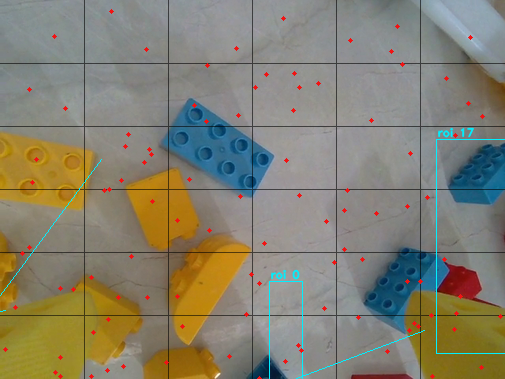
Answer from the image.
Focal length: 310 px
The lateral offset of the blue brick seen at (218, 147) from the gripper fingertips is 0.7 inches to the left.
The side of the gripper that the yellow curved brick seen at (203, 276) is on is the left.
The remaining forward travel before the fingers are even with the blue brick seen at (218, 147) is 4.3 inches.
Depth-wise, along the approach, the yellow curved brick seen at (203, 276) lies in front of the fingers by 2.6 inches.
